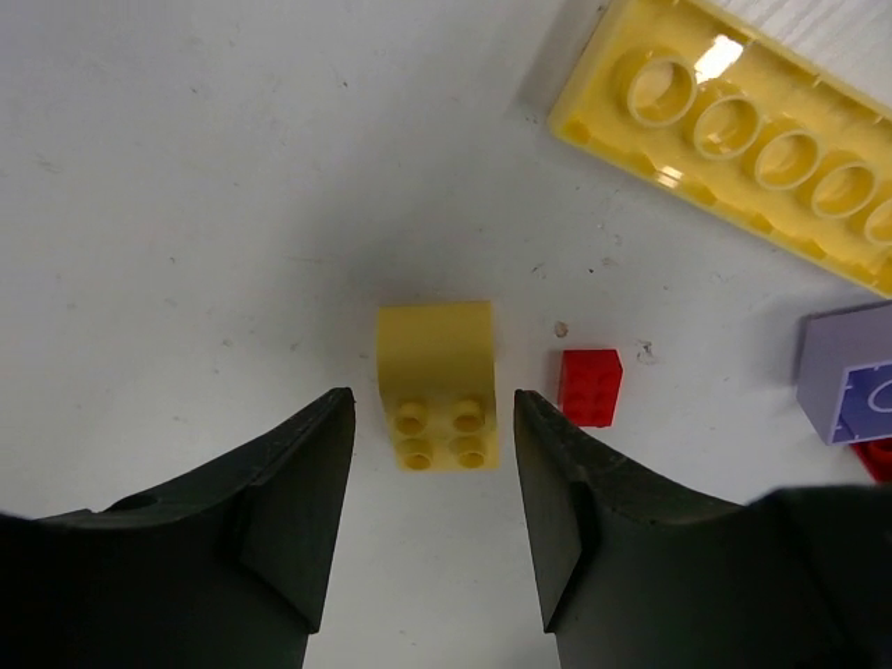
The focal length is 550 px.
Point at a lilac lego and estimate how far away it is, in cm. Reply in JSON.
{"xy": [843, 393], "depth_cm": 14.2}
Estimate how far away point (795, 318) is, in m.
0.15
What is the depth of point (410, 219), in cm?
13.4
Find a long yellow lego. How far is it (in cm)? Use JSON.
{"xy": [679, 94], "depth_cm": 10.6}
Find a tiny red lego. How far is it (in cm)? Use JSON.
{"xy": [590, 372], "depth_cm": 15.5}
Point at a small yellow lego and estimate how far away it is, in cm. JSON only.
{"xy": [435, 347], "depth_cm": 14.4}
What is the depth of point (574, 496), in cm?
7.6
